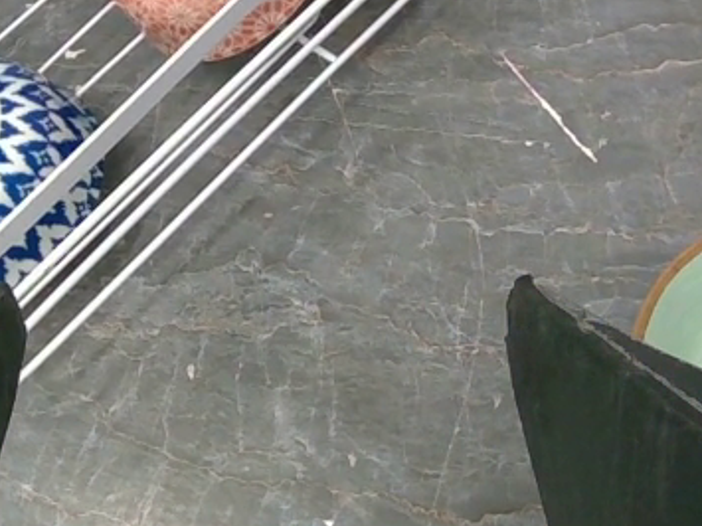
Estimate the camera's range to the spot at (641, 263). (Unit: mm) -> About 341 mm.
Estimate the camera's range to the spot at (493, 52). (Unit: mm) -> About 389 mm.
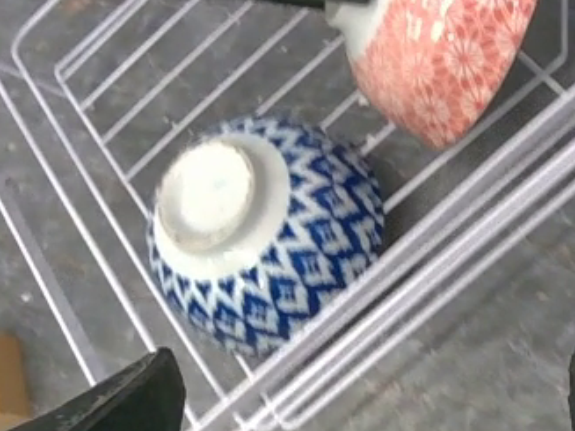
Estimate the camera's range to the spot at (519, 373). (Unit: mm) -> About 319 mm.
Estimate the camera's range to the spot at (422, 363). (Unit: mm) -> About 340 mm.
